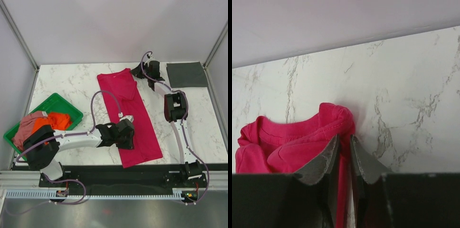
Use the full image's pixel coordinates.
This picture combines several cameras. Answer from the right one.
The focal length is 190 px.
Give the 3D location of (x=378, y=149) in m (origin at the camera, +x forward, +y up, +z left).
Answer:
(0.137, -0.027, -0.024)

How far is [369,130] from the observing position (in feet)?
0.484

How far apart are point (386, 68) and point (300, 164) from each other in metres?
0.123

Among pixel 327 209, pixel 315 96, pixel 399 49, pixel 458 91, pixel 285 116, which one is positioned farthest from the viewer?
pixel 285 116

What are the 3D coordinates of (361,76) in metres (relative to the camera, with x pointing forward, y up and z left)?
(0.169, 0.034, -0.014)

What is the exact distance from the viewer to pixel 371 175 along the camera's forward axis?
0.241 ft

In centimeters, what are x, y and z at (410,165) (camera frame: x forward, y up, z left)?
(11.8, -3.3, -4.2)

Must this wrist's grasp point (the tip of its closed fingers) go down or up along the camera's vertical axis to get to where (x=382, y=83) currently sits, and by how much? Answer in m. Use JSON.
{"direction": "up", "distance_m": 0.046}

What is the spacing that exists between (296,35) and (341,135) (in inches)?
5.24

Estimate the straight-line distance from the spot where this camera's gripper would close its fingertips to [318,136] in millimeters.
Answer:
32

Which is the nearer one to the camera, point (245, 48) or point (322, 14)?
point (322, 14)

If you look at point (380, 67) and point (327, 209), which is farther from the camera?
point (380, 67)

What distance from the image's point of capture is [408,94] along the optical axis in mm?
132

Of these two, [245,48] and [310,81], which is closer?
[310,81]

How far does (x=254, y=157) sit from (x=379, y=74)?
190 millimetres

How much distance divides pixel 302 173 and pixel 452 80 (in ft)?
0.336

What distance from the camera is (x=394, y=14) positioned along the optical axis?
0.431 ft

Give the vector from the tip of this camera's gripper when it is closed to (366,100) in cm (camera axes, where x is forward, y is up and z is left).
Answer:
(0.9, 3.3, -1.9)

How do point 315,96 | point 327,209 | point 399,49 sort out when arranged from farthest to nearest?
point 315,96 > point 399,49 > point 327,209

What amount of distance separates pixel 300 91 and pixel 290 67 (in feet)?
0.201

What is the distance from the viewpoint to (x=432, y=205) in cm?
3.0

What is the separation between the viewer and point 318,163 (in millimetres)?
89

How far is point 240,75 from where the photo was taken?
462mm

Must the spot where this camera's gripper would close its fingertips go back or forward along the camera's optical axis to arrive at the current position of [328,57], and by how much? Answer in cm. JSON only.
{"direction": "forward", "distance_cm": 6.5}

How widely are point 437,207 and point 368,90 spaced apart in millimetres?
134

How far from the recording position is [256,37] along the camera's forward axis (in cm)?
25.4

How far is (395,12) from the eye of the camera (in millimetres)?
130
